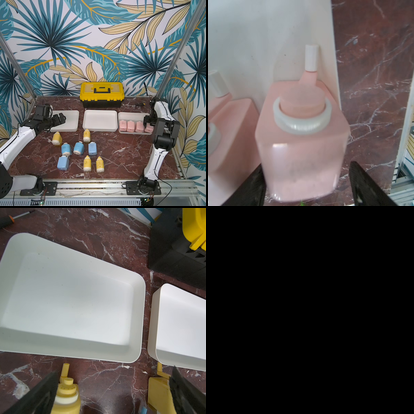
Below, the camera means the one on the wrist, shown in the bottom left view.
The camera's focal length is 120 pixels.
required lateral move for the yellow sharpeners at (66, 397) ... Left.
fingers to the yellow sharpeners at (66, 397) forward along the gripper's axis ... 0.025 m.
